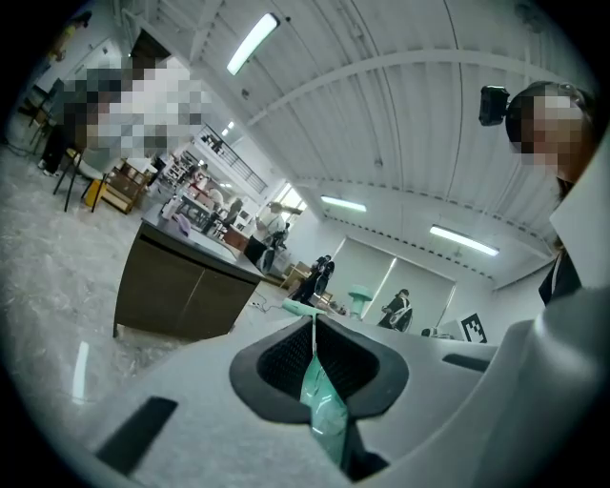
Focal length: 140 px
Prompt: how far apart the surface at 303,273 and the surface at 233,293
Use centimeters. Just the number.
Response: 376.3

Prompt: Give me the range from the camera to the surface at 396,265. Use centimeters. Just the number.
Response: 371.2

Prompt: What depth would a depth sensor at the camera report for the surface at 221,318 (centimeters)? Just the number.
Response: 86.6

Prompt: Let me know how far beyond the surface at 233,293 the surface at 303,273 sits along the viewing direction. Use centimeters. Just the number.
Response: 369.6

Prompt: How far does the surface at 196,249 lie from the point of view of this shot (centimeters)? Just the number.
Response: 62.3

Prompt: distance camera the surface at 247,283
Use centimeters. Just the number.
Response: 92.4

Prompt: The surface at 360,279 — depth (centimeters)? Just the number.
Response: 404.5

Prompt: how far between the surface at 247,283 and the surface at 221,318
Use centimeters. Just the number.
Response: 33.5

